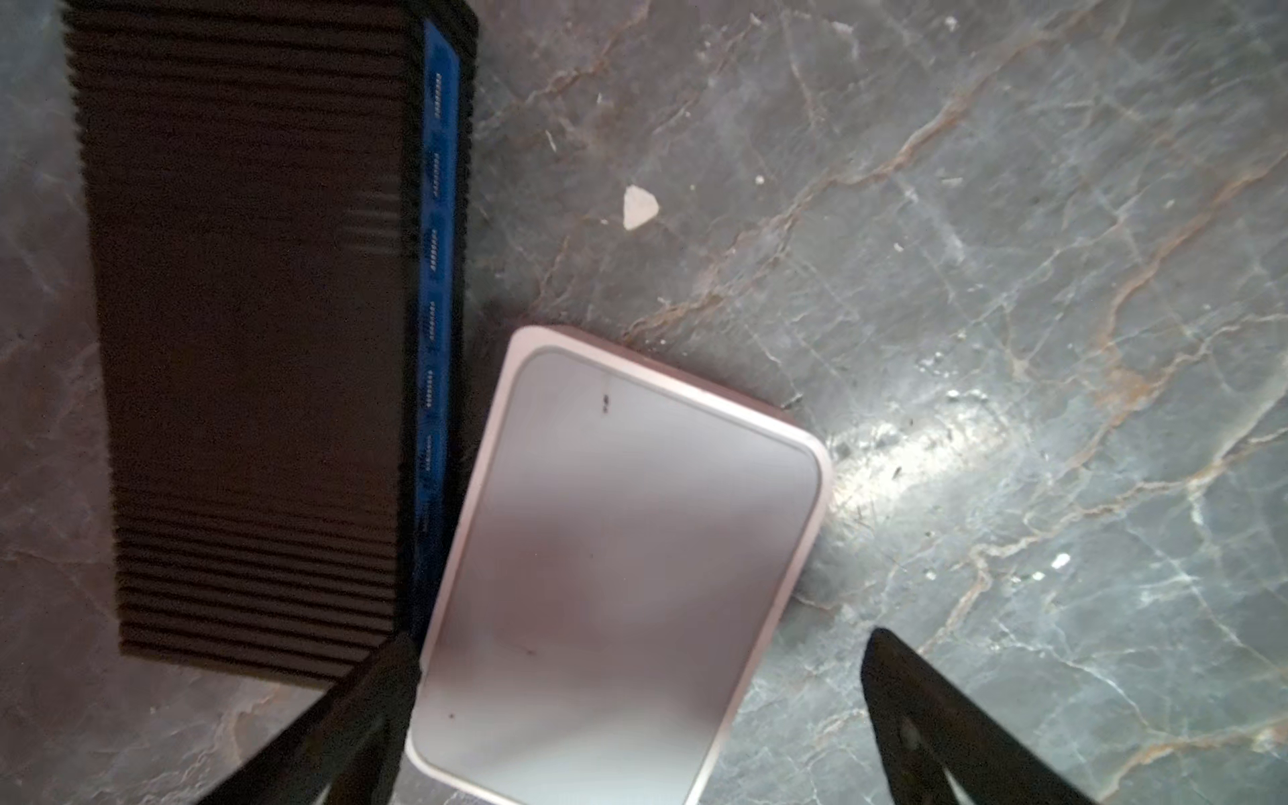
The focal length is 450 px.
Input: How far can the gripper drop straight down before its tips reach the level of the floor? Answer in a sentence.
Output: I'd estimate 2.6 centimeters.
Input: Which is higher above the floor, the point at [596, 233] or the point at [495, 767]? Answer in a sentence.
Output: It's the point at [495, 767].
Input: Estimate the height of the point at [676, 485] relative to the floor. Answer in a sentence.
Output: Its height is 2.2 centimeters.
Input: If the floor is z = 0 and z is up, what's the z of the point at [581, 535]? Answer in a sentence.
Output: Its height is 2.2 centimeters.
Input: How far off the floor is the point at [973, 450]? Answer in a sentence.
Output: It's 0.0 centimeters up.
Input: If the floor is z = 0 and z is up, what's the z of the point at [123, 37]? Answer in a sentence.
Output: It's 2.7 centimeters up.
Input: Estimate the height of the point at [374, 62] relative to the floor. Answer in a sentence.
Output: It's 2.6 centimeters up.
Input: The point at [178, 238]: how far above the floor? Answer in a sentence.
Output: Its height is 2.6 centimeters.
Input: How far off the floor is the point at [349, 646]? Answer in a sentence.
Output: Its height is 2.7 centimeters.
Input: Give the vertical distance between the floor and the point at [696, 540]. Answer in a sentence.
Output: Its height is 2.2 centimeters.
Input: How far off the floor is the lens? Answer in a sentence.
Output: The camera is at 11.0 centimeters.
